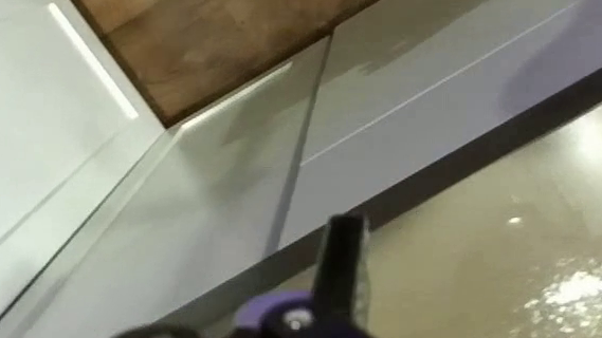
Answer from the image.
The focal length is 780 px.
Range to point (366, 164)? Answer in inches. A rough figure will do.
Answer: About 18 in from the camera.
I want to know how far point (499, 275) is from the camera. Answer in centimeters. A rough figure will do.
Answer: Roughly 35 cm.
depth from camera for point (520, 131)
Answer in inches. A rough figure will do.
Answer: It's about 14 in away.
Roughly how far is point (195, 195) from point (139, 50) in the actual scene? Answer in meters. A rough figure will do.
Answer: Straight line: 0.65 m.
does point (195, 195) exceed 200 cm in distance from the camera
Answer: no
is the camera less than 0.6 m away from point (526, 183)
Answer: yes
